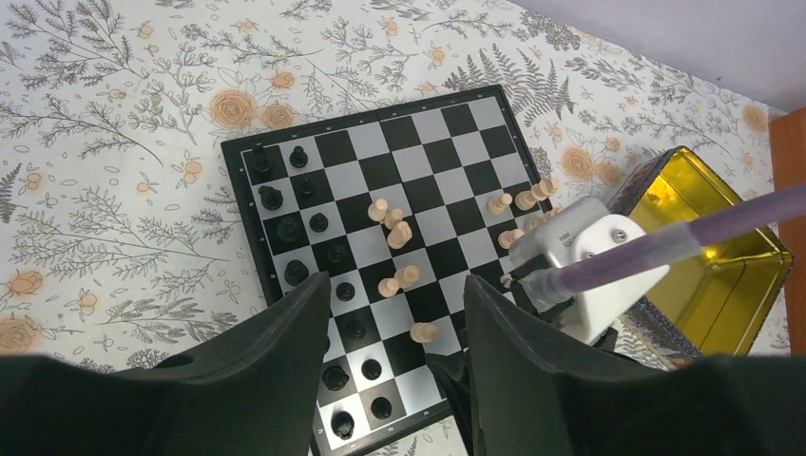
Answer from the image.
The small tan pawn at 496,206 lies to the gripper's right.
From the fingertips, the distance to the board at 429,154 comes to 26cm.
